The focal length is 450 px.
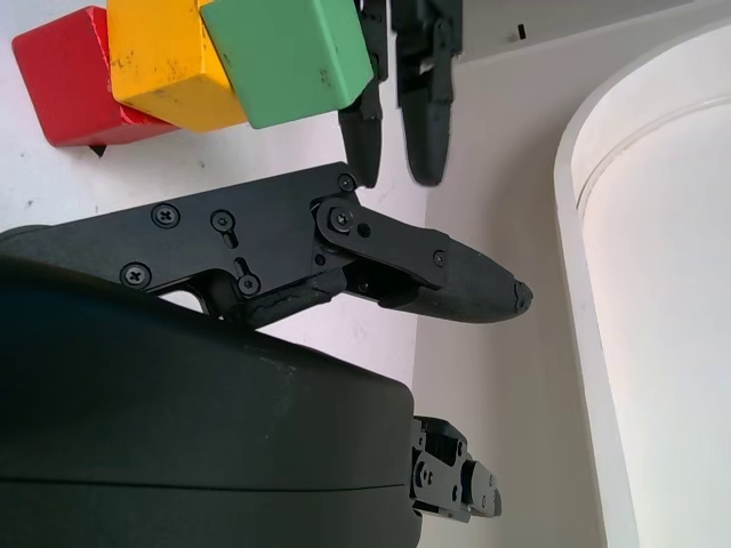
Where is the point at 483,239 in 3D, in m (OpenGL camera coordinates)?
(0.243, 0.079, -1.003)

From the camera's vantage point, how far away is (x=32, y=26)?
0.21 meters

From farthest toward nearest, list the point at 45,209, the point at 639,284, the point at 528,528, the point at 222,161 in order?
the point at 639,284
the point at 528,528
the point at 222,161
the point at 45,209

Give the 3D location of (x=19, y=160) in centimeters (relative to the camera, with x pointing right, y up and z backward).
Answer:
(-15.8, 5.1, -19.7)

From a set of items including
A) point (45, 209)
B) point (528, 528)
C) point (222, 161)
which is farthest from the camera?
point (528, 528)

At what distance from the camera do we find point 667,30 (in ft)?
3.37

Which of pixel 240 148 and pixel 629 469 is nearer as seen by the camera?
pixel 240 148

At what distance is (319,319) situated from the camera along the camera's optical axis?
47.5cm

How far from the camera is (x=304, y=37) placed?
0.16 m

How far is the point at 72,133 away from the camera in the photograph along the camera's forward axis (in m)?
0.20

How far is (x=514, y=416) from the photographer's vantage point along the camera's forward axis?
798 mm

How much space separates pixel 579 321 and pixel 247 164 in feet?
1.90

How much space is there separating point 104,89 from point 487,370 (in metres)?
0.79

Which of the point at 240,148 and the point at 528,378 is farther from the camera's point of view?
the point at 528,378

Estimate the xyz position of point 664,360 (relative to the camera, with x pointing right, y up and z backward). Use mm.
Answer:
(502, -149, -772)

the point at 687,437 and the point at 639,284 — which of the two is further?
the point at 639,284

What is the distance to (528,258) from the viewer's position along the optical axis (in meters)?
0.95

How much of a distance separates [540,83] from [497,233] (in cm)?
43.4

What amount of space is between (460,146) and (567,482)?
781 mm

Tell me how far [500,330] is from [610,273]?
0.25 m

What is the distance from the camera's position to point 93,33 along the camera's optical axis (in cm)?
18.2

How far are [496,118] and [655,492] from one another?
2.843ft

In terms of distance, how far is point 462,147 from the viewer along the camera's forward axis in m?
1.13
